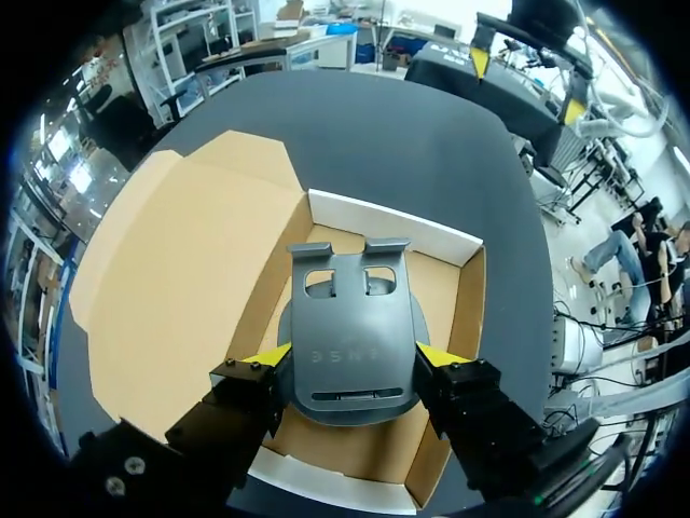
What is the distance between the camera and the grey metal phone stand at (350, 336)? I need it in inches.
around 4.2 in

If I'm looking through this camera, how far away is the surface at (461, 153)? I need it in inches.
around 10.6 in

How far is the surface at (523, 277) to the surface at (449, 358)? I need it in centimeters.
around 17.0 cm

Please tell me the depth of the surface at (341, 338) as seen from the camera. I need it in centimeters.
around 10.6 cm

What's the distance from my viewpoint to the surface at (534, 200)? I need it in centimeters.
around 24.5 cm

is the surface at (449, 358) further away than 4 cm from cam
yes

